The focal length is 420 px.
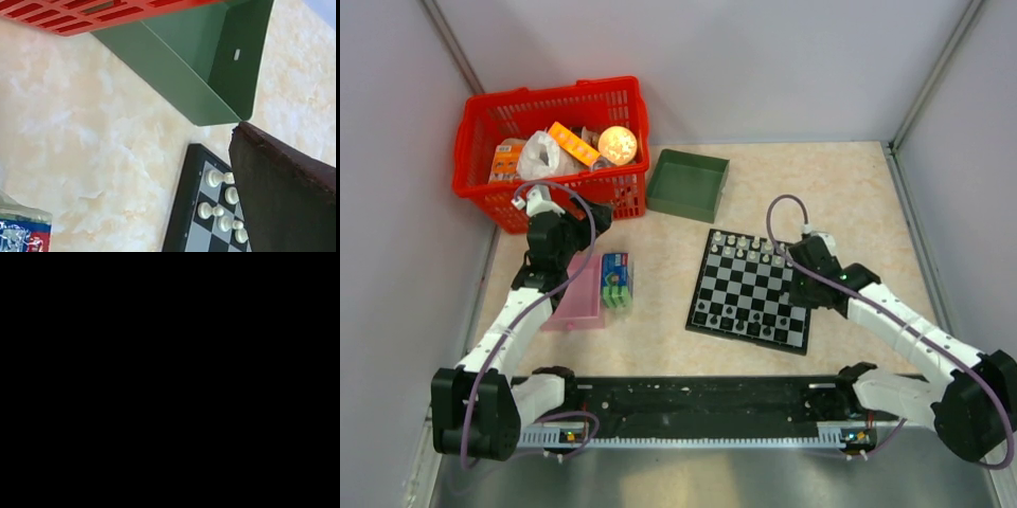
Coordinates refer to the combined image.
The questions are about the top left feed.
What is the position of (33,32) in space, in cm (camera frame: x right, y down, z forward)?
(-11.1, -7.7, 33.4)

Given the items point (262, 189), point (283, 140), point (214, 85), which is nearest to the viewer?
point (262, 189)

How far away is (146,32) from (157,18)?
0.341 ft

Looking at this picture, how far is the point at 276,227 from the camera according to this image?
0.116 metres

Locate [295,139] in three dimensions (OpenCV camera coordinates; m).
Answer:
(0.182, 0.017, 0.647)

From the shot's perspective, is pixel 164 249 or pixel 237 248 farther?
pixel 237 248

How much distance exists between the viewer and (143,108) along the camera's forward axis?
1.382 feet

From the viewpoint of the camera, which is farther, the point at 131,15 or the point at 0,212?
the point at 131,15

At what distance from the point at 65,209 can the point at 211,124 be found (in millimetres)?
190

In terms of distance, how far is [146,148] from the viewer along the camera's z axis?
1.369 feet

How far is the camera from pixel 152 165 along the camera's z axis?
1.382 feet

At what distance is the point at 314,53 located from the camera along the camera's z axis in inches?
29.19

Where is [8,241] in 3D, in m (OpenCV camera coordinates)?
(-0.086, 0.063, 0.224)

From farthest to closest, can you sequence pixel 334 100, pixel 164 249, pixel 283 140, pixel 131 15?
pixel 334 100 > pixel 283 140 > pixel 164 249 > pixel 131 15

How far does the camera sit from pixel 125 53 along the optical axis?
15.40 inches

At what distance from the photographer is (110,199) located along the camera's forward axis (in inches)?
14.85

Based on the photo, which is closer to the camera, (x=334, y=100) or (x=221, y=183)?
(x=221, y=183)

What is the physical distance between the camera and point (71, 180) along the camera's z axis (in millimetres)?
348

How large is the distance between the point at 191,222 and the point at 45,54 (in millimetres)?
215

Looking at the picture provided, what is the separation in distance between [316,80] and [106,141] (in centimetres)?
47.0

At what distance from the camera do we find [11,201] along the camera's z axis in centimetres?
23.7

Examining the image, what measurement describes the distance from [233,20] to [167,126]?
18.0 cm

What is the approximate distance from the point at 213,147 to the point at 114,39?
0.616 ft
